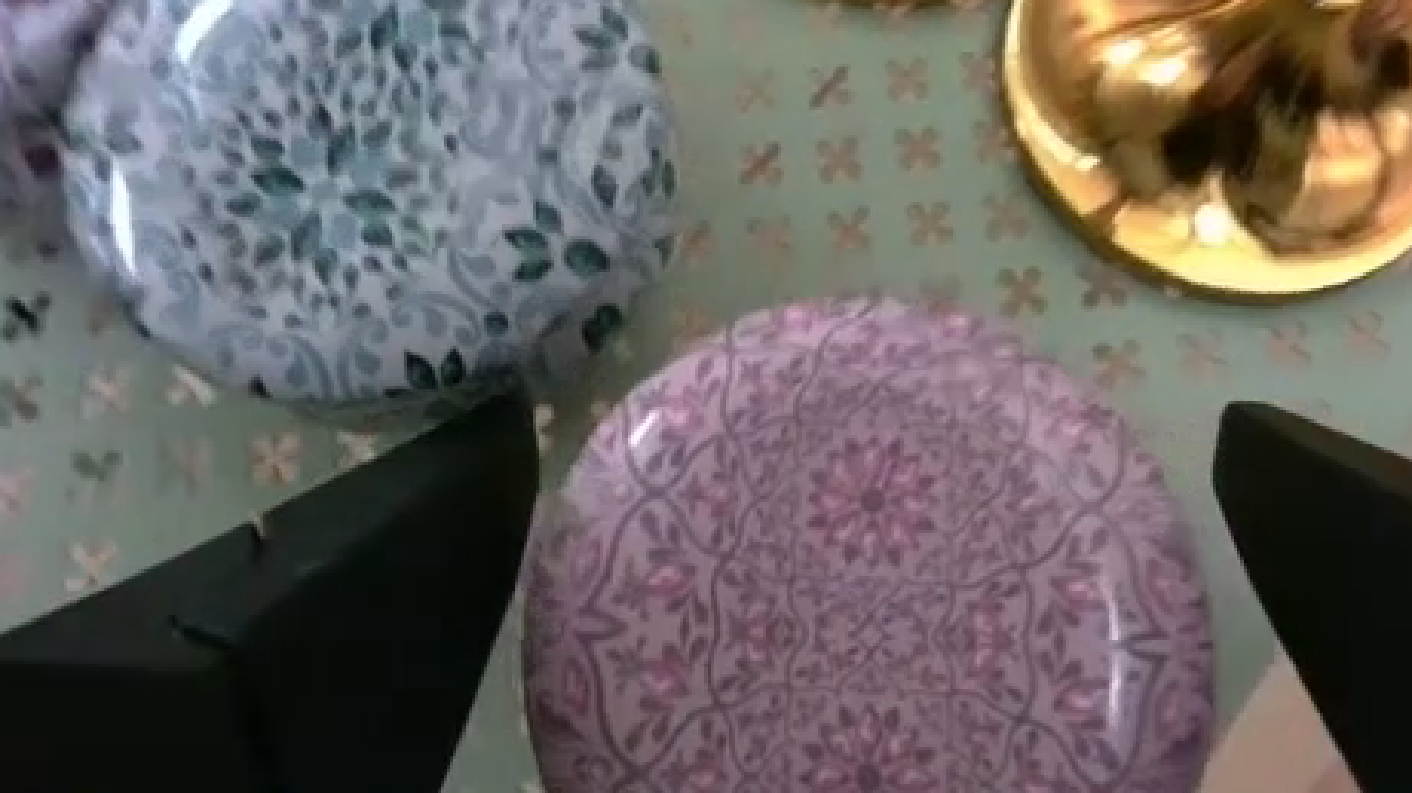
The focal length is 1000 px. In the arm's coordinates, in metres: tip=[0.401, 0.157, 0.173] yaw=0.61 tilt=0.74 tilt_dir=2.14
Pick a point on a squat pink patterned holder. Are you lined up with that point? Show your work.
Squat pink patterned holder: at (862, 537)
Where the gripper would land if lowered straight down: (884, 442)
Offset right in the picture: about -0.005 m
Offset up in the picture: about -0.012 m
Picture right, in the arm's axes = (cos(yaw), sin(yaw)) = (cos(0.61), sin(0.61)) = (0.820, 0.573)
Picture up, in the arm's axes = (-sin(yaw), cos(yaw)) = (-0.573, 0.820)
Move = offset right * picture right + offset up * picture up = -0.005 * (0.820, 0.573) + (-0.012) * (-0.573, 0.820) = (0.003, -0.013) m
New position = tip + move = (0.401, 0.157) + (0.003, -0.013) = (0.404, 0.144) m
Length of the move = sqrt(0.003^2 + (-0.013)^2) = 0.013 m
Lined up (within 0.02 m)? 0.013 < 0.02, so yes
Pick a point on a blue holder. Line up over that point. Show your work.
Blue holder: at (372, 142)
Where the gripper would land if lowered straight down: (884, 442)
Offset right in the picture: about -0.050 m
Offset up in the picture: about 0.021 m
Picture right, in the arm's axes = (cos(yaw), sin(yaw)) = (cos(0.61), sin(0.61)) = (0.820, 0.573)
Picture up, in the arm's axes = (-sin(yaw), cos(yaw)) = (-0.573, 0.820)
Move = offset right * picture right + offset up * picture up = -0.050 * (0.820, 0.573) + 0.021 * (-0.573, 0.820) = (-0.053, -0.011) m
New position = tip + move = (0.401, 0.157) + (-0.053, -0.011) = (0.348, 0.146) m
Length of the move = sqrt((-0.053)^2 + (-0.011)^2) = 0.054 m
Lined up already (within 0.02 m)? 0.054 >= 0.02, so no
